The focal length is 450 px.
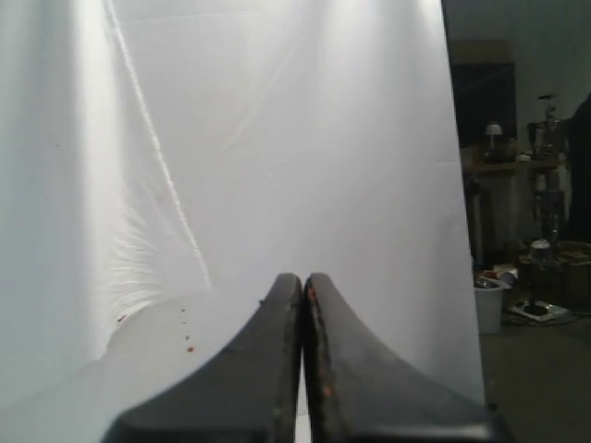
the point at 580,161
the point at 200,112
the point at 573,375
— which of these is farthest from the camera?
the point at 580,161

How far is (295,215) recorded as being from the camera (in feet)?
2.442

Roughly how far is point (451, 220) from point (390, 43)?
311 millimetres

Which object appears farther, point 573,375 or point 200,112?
point 573,375

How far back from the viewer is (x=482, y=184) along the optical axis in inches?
166.70

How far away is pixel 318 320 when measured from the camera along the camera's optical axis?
0.303 ft

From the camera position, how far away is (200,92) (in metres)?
0.695

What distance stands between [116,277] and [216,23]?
41.1 cm

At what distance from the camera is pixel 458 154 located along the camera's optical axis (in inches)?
29.93

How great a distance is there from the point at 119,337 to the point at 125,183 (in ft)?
0.797

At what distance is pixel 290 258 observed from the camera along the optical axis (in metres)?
0.755

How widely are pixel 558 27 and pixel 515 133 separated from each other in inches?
39.41

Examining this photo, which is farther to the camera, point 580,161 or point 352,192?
point 580,161

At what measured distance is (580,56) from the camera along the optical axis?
4.068 meters

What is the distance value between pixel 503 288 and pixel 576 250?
2.576ft

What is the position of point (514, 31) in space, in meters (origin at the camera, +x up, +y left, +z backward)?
(1.708, -1.972, -4.077)

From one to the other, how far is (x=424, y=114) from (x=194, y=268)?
0.452 m

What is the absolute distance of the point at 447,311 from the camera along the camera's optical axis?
80.4 cm

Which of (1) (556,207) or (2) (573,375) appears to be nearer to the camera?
(2) (573,375)

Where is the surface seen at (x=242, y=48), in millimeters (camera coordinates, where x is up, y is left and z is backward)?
(270, 82, -703)

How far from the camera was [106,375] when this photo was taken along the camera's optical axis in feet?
2.401

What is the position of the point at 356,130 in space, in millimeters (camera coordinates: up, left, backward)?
(149, -100, -744)

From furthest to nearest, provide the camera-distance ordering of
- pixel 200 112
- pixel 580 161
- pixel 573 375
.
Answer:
pixel 580 161, pixel 573 375, pixel 200 112
